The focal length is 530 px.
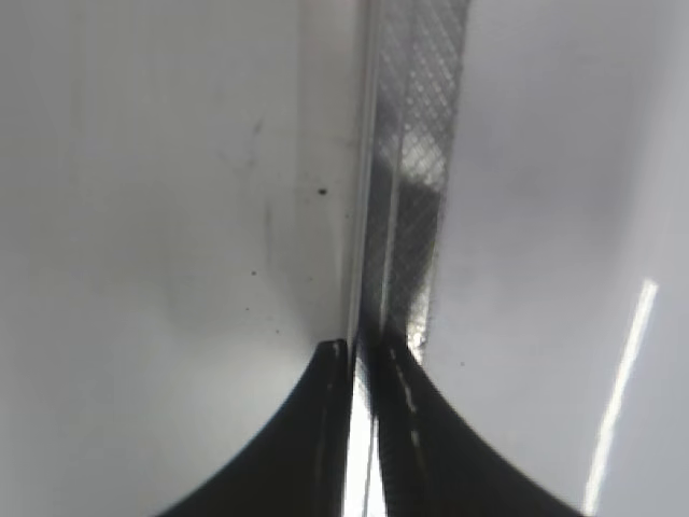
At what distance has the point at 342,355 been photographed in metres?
0.11

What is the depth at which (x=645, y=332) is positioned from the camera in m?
0.13

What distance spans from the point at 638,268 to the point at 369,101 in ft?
0.24

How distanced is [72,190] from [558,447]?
0.13 m

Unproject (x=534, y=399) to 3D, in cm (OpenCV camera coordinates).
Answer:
(4.8, 4.0, 13.4)

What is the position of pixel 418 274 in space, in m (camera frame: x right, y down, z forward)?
(0.017, 0.007, 0.119)

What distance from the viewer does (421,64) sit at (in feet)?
0.34

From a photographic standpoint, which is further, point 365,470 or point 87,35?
point 365,470

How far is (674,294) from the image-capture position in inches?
4.97

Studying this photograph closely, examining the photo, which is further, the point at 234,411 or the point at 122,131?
the point at 234,411

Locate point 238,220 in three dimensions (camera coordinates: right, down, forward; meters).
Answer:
(-0.023, -0.005, 0.116)

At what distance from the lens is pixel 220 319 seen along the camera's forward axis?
125 mm

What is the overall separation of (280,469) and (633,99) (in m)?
0.10

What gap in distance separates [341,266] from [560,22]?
67mm

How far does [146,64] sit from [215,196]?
0.095 ft

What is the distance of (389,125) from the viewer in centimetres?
10.8

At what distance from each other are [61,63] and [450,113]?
7.7 centimetres

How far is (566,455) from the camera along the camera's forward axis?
0.14 m

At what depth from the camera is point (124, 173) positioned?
0.11 meters

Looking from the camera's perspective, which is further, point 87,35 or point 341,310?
point 341,310

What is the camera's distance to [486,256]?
120 mm
